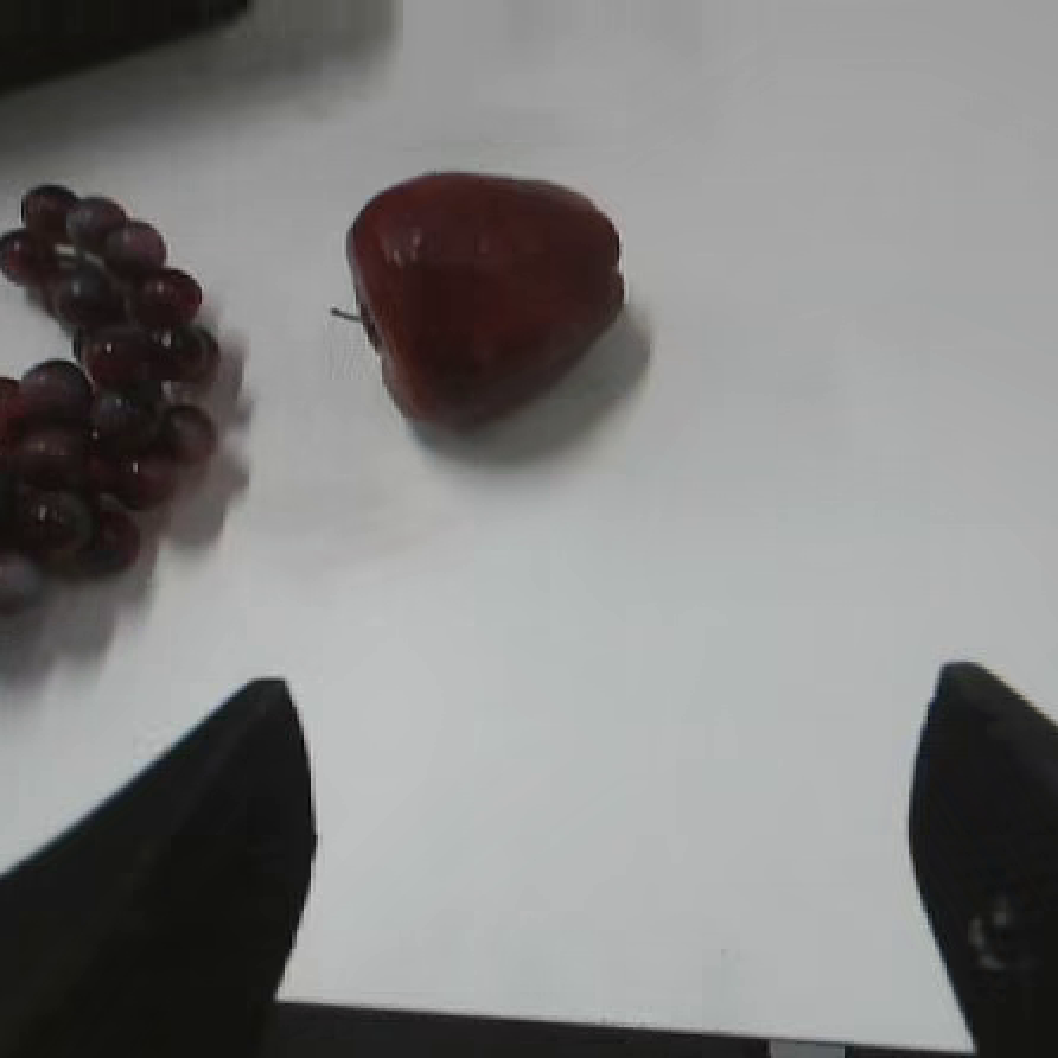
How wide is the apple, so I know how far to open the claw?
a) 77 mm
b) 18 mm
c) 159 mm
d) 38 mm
a)
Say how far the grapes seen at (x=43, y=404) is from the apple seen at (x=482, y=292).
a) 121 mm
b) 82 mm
a)
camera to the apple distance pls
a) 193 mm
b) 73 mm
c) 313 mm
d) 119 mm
c)
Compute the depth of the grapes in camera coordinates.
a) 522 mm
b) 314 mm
b)
